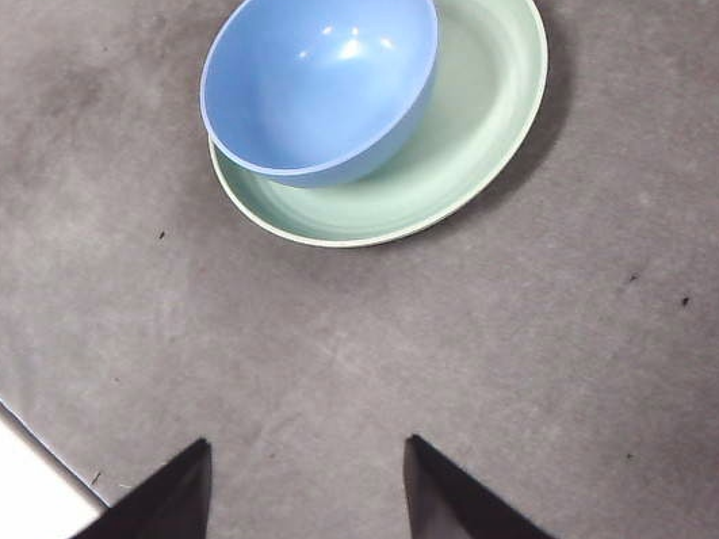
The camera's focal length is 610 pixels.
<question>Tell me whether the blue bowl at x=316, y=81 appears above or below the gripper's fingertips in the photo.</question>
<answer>above</answer>
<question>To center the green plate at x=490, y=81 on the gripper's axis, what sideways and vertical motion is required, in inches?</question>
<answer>right by 4.1 inches / up by 2.7 inches</answer>
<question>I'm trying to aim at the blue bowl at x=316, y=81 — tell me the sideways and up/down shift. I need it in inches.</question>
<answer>right by 0.3 inches / up by 2.6 inches</answer>
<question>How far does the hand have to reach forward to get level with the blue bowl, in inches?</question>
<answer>11.9 inches</answer>
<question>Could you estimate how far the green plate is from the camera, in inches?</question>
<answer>13.5 inches</answer>
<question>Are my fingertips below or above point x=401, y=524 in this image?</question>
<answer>above</answer>
